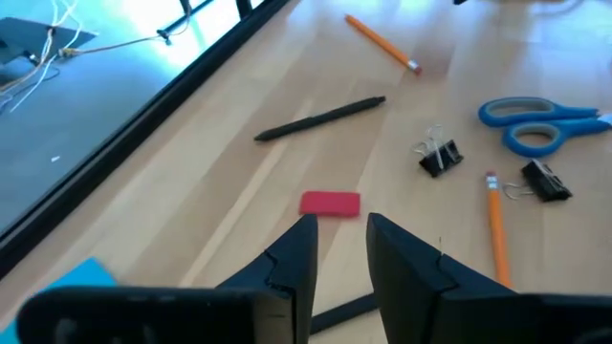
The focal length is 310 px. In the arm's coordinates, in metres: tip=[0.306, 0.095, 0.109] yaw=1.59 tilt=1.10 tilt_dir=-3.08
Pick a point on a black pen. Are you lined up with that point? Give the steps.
Black pen: pixel (337, 312)
Where the gripper would land, going straight down: (342, 329)
Gap right in the picture: about -0.003 m
Gap up in the picture: about 0.009 m
Picture right, in the arm's axes = (cos(yaw), sin(yaw)) = (cos(1.59), sin(1.59)) = (-0.019, 1.000)
Picture up, in the arm's axes = (-sin(yaw), cos(yaw)) = (-1.000, -0.019)
Move = gap right * picture right + gap up * picture up = -0.003 * (-0.019, 1.000) + 0.009 * (-1.000, -0.019) = (-0.009, -0.003) m
Target = tip + move = (0.306, 0.095) + (-0.009, -0.003) = (0.297, 0.092) m
Distance to move = sqrt((-0.009)^2 + (-0.003)^2) = 0.009 m
Lined up (within 0.02 m)? 0.009 < 0.02, so yes
